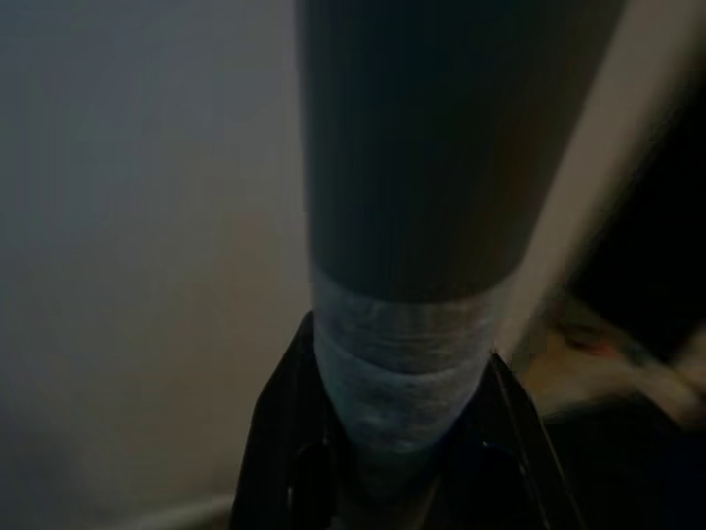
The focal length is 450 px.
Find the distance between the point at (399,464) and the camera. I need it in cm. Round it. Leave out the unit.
7
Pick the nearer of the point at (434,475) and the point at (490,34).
point at (490,34)
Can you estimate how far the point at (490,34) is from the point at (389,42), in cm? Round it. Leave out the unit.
1
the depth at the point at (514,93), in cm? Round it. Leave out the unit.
4
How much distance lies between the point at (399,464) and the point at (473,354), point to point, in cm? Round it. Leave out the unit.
2
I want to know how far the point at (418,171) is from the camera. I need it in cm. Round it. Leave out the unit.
5
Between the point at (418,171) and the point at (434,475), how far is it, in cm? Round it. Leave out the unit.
5
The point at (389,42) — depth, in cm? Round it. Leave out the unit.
4
